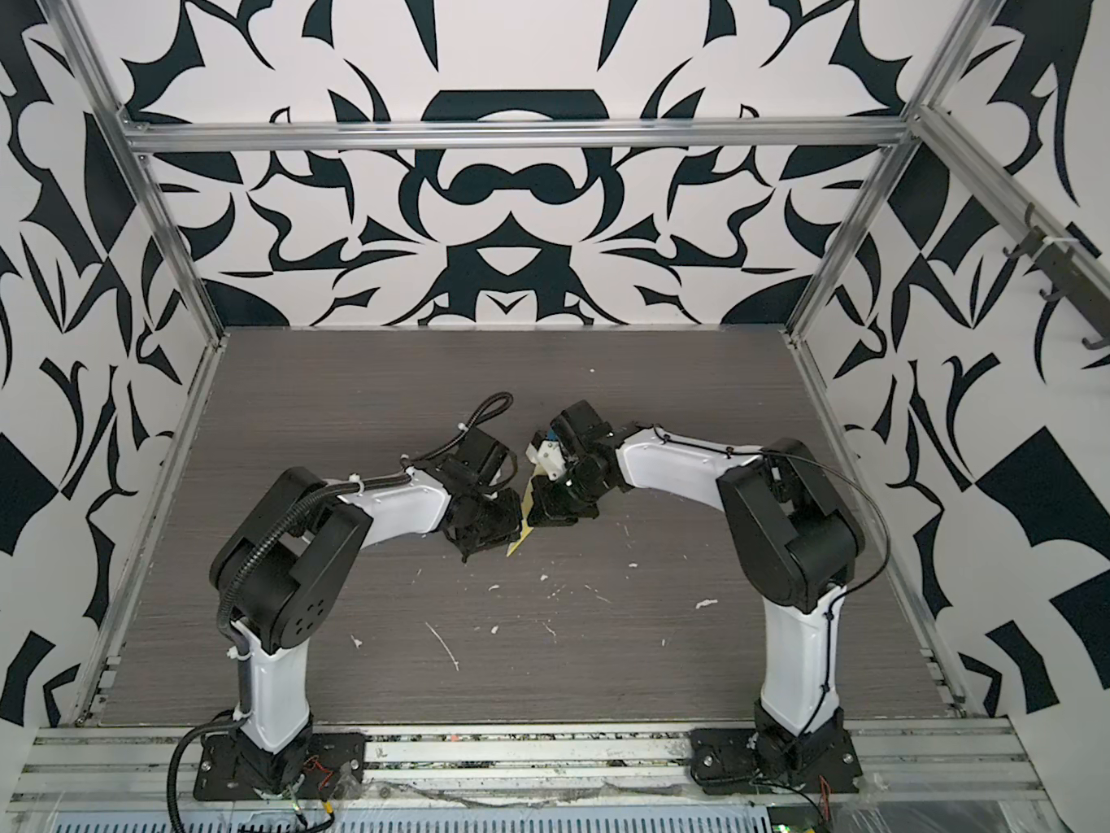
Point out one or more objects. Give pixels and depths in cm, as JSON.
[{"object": "aluminium front rail frame", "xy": [66, 767], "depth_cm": 76.7}, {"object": "white slotted cable duct", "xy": [144, 828], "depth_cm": 71.6}, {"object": "small green-lit electronics box", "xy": [798, 831], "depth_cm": 72.4}]
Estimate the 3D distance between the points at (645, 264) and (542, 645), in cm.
72.3
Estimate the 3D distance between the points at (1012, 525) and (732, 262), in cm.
60.5
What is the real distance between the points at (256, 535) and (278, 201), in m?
0.720
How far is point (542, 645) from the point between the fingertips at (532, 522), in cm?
18.6
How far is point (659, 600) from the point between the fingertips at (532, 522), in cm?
21.7
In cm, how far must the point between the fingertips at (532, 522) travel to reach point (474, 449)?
24.0
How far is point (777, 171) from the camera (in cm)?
103.3
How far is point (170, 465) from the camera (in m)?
1.094
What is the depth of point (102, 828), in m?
0.716
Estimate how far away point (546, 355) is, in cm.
127.4
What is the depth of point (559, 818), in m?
0.723
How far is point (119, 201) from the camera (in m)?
1.021
